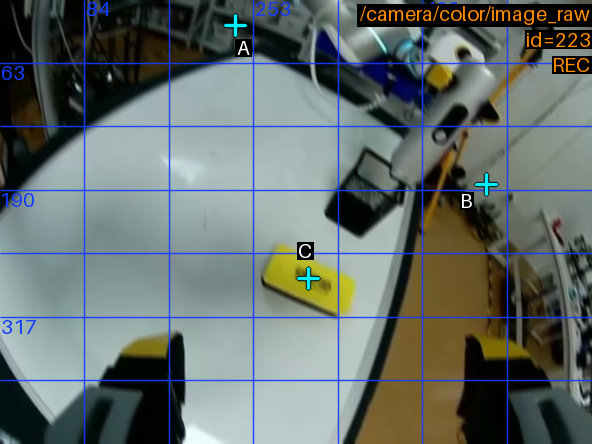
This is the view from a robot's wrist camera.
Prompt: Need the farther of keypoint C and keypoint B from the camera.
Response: keypoint B

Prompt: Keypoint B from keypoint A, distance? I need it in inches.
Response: 118.2

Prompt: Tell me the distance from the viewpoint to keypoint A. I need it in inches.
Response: 71.0

